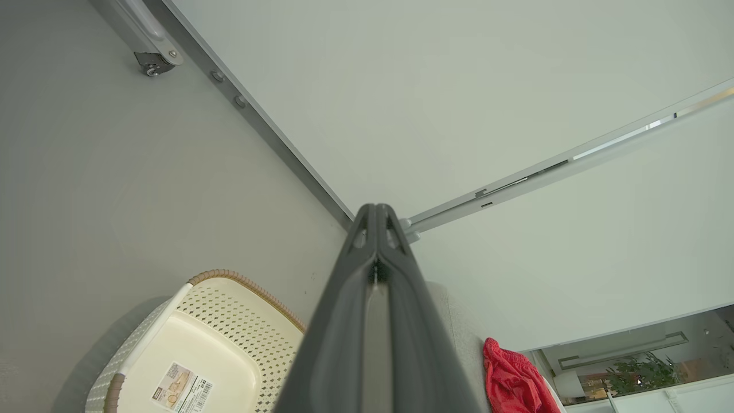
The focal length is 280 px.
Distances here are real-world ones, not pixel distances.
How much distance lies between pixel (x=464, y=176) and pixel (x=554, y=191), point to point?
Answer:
10.6 inches
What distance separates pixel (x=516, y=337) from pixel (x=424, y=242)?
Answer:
29.7 inches
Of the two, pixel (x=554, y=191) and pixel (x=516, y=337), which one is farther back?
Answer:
pixel (x=516, y=337)
